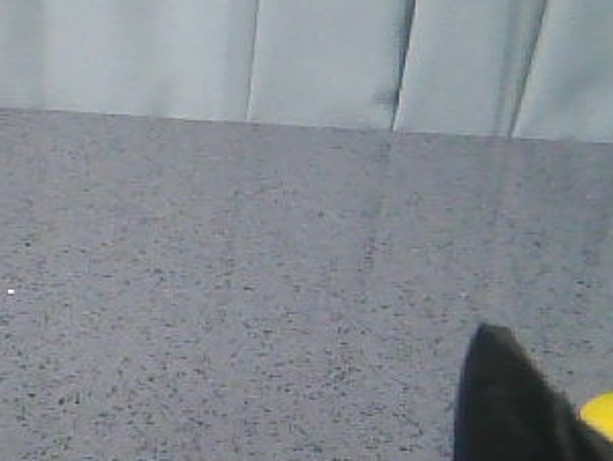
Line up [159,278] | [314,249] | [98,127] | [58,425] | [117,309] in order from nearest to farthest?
1. [58,425]
2. [117,309]
3. [159,278]
4. [314,249]
5. [98,127]

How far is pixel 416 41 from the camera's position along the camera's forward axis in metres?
0.766

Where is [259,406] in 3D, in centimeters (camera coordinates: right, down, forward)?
(-2.1, 7.9, 45.1)

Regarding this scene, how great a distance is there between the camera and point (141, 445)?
416 mm

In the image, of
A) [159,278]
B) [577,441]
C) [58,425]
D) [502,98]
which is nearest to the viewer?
[577,441]

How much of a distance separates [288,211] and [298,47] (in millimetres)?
172

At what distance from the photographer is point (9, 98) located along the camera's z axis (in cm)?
75.8

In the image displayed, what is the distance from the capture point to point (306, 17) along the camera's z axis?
0.748 meters

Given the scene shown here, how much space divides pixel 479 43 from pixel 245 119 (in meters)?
0.186

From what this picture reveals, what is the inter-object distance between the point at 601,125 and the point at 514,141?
7.8 centimetres

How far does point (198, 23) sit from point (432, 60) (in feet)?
0.593

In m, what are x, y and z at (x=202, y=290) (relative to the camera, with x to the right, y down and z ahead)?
(-0.056, 0.033, 0.538)

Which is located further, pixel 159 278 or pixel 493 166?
pixel 493 166

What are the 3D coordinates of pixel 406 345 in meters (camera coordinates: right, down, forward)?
(0.050, 0.058, 0.514)

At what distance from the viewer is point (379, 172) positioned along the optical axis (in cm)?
72.0

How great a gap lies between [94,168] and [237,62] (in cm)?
15.5

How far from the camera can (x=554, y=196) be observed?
711 millimetres

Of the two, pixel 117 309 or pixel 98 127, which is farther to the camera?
pixel 98 127

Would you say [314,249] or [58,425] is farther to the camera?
[314,249]

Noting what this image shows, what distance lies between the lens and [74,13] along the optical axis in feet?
2.406

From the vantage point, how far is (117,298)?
0.521m

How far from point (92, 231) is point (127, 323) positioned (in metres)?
0.105

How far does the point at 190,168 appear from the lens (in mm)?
687
